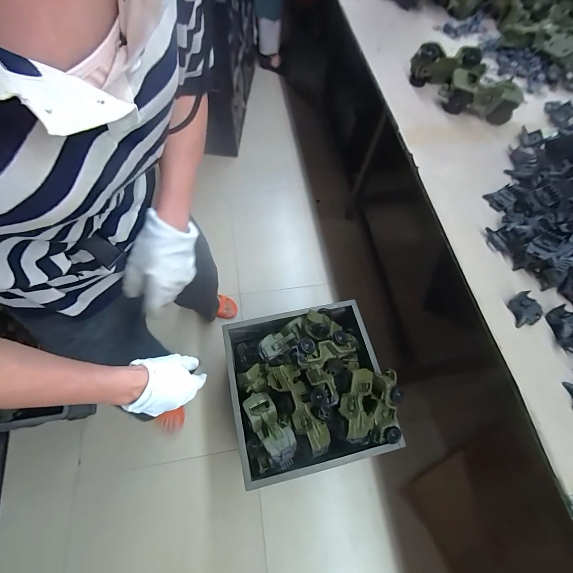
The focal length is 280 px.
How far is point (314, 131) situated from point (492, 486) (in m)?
1.812

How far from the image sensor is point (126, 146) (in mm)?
257

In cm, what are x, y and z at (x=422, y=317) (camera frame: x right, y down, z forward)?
(54.5, 12.3, 113.2)

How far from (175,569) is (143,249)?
3.343ft

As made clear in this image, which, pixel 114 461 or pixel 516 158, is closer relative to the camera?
pixel 516 158

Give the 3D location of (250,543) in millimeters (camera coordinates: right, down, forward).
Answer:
(-114, 817, 900)

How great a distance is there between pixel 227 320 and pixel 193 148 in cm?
86.7

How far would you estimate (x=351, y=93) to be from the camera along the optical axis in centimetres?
128.5

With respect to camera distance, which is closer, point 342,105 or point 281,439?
point 281,439

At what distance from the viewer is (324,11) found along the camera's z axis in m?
1.611

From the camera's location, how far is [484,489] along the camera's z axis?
905mm

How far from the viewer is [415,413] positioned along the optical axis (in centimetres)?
106.6

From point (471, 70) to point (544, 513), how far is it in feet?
4.038

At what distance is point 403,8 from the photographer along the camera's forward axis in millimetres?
945

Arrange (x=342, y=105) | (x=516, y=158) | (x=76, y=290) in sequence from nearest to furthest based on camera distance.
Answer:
(x=76, y=290)
(x=516, y=158)
(x=342, y=105)

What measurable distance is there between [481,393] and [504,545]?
1.463ft

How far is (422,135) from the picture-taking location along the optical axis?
0.705 meters

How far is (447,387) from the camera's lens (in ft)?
3.339

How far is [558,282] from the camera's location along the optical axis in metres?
0.535

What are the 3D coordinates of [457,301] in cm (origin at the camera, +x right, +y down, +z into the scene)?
(61.8, 5.3, 102.3)

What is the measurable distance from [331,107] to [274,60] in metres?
0.691

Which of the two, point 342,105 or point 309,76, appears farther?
point 309,76

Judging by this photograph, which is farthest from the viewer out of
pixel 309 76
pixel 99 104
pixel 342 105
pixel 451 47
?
pixel 309 76
